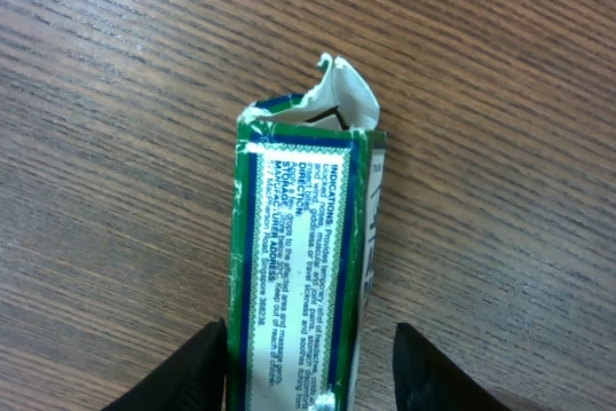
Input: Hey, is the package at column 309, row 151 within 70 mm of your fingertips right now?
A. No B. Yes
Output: B.
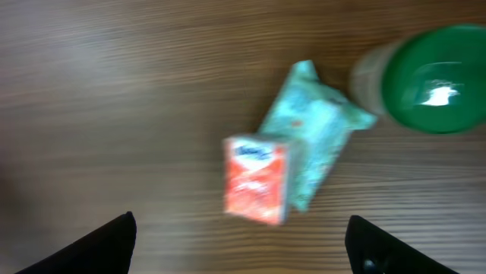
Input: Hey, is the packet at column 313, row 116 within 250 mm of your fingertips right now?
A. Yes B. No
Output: A.
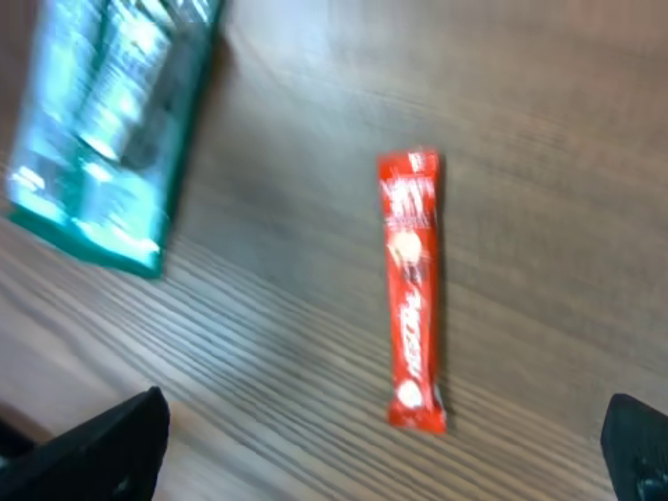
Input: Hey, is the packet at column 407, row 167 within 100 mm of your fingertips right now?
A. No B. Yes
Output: A.
